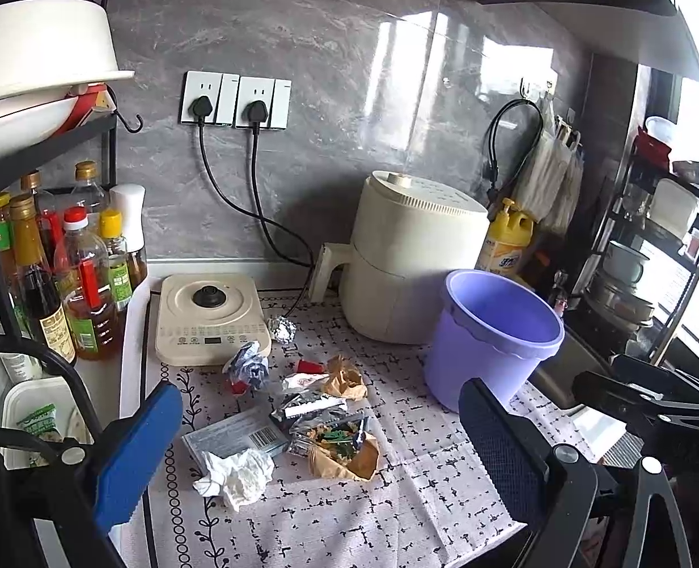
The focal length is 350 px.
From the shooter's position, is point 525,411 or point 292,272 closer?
point 525,411

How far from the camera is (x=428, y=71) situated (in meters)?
0.587

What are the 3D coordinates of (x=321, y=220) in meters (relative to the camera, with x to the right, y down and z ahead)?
(-0.053, -0.124, 0.675)

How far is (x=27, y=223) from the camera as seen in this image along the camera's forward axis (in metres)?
0.264

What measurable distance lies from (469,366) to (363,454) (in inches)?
7.20

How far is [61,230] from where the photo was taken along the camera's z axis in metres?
0.371

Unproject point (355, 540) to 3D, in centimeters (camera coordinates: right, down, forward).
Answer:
(1.3, 26.5, 29.1)

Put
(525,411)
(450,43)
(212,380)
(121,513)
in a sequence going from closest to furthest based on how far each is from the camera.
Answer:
1. (121,513)
2. (212,380)
3. (525,411)
4. (450,43)

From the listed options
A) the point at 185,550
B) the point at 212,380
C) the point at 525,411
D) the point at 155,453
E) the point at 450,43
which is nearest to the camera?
the point at 155,453

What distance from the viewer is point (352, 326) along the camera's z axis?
0.611m

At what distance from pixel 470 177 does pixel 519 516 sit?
79.4 centimetres

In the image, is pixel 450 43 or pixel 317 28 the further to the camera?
pixel 450 43

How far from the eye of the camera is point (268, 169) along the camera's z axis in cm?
57.9

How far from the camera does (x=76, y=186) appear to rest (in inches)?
15.35

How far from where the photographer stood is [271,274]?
2.201ft

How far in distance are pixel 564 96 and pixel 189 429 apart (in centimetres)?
113.4

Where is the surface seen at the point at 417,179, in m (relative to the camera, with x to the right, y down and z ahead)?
(0.131, -0.197, 0.633)

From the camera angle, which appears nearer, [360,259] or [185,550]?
[185,550]

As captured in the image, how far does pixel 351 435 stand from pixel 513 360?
220mm

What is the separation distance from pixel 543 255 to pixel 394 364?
0.652m

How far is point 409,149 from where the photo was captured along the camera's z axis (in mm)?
667

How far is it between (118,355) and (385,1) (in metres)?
0.747

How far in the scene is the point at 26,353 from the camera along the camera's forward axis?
162mm
